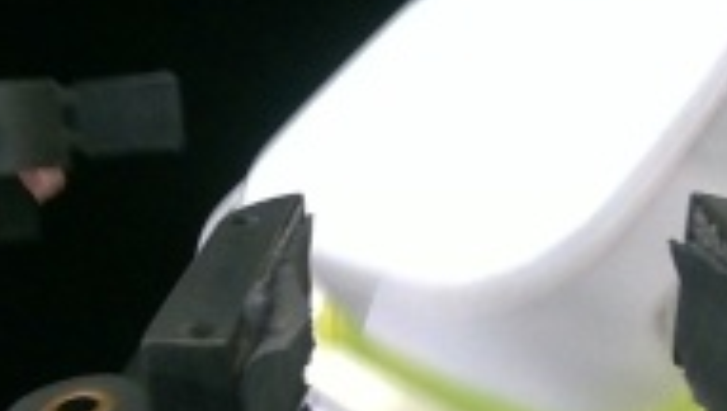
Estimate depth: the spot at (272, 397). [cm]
8.8 cm.
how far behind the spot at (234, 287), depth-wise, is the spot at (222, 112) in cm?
118.0 cm.
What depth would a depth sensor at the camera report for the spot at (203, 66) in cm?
123.5 cm.
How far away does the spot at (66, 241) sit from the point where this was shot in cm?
119.7 cm.
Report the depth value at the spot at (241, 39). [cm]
125.5 cm.
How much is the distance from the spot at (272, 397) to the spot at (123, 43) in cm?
115.1 cm.
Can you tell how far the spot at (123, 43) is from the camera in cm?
116.7 cm.
